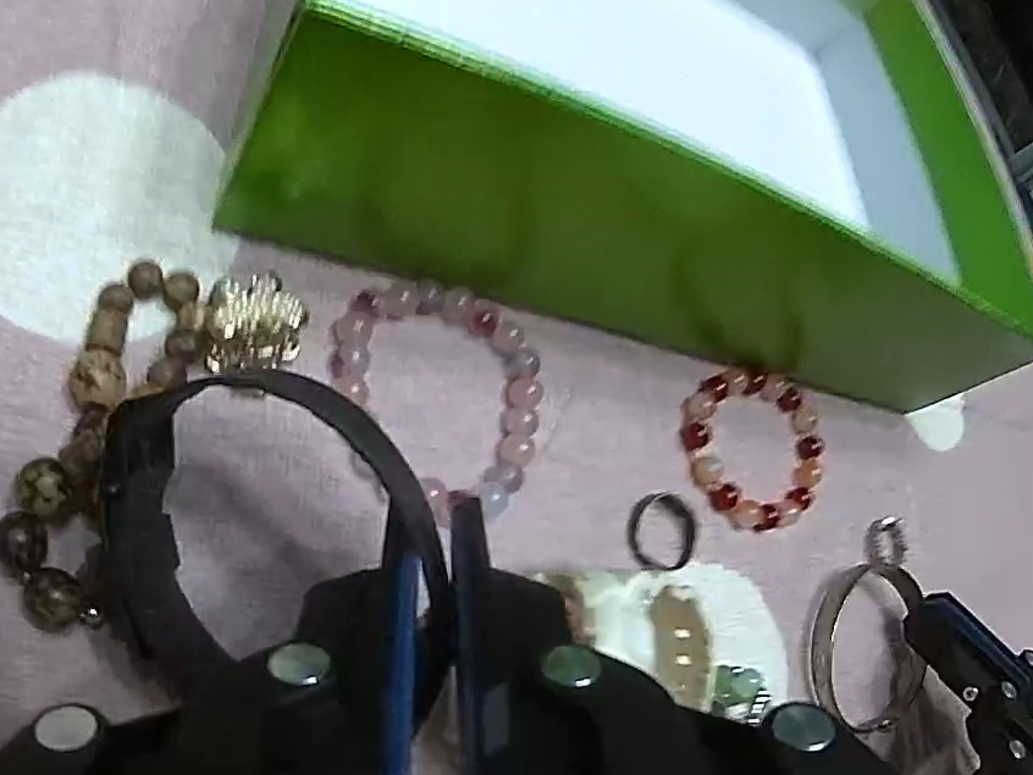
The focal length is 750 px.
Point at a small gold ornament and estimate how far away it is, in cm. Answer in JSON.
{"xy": [253, 315], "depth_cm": 15.0}
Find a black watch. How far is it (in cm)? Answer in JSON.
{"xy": [233, 516], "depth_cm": 14.4}
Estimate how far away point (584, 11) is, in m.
0.259
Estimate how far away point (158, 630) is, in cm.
11.9
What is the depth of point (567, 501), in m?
0.179
